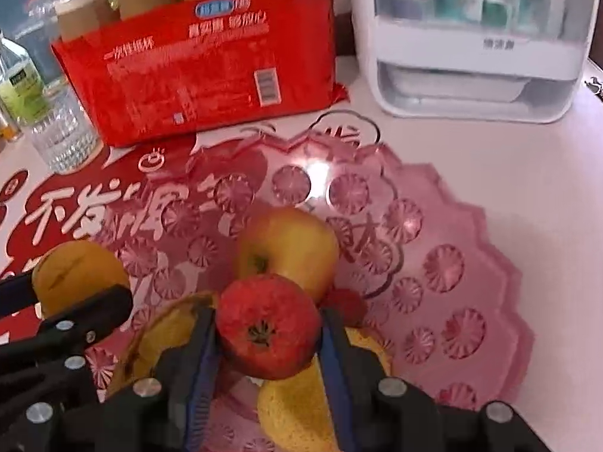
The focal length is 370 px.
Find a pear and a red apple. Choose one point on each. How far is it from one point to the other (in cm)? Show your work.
Pear: pixel (302, 415), depth: about 14.8 cm
Red apple: pixel (270, 326), depth: about 10.6 cm
Gap in the image plane: about 5.8 cm
Depth gap = 14.8 - 10.6 = 4.2 cm
Total distance = sqrt(gap in the image plane^2 + depth gap^2) = sqrt(5.8^2 + 4.2^2) = 7.2 cm
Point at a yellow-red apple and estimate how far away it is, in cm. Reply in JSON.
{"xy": [291, 248], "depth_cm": 20.1}
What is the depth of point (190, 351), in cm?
9.6
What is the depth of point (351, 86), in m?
0.41
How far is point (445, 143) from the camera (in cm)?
32.7
